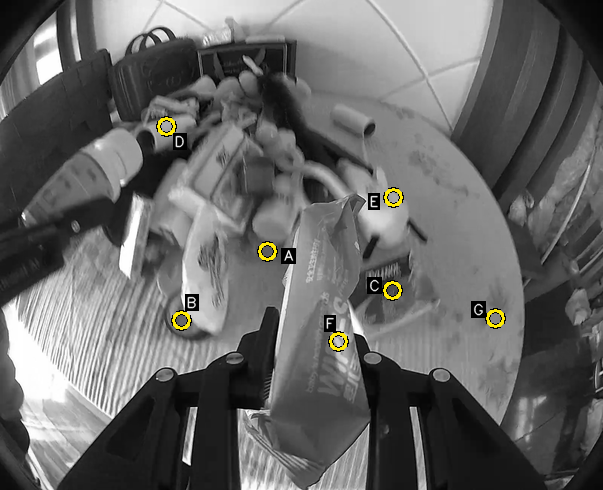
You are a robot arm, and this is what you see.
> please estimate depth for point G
22.8 centimeters
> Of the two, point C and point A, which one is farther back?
Point A
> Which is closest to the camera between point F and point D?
Point F
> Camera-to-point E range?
24.4 centimeters
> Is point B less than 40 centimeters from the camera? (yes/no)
Yes
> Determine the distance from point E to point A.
16.1 centimeters
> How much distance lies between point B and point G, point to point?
40.0 centimeters
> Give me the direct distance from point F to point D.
32.0 centimeters
